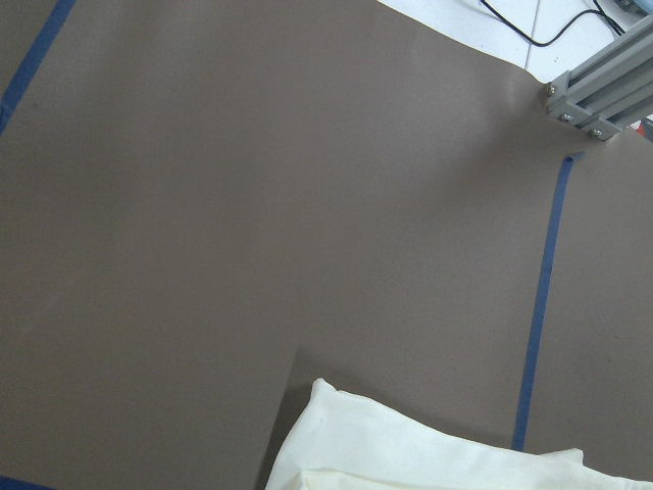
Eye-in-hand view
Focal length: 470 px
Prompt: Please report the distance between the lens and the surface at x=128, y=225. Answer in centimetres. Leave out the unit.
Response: 29.8

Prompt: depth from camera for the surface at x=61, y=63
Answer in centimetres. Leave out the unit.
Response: 30.5

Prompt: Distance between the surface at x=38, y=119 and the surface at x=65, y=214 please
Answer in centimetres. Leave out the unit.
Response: 6.3

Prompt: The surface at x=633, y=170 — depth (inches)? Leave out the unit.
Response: 17.0

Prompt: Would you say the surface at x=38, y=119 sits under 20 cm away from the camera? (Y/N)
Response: N

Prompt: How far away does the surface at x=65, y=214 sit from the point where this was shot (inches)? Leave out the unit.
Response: 11.4

